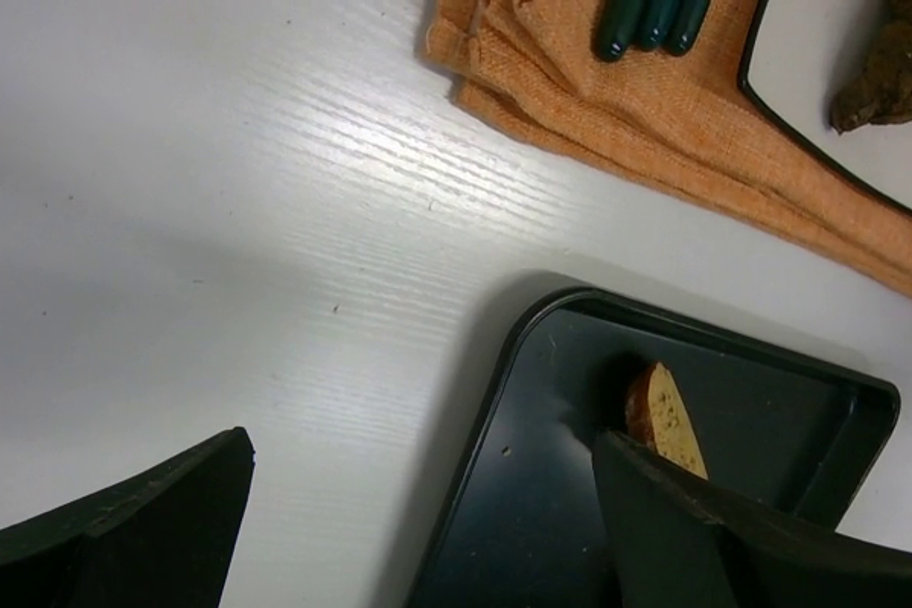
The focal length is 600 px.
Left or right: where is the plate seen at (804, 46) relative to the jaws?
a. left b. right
b. right
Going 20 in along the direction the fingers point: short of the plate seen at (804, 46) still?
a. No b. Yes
a. No
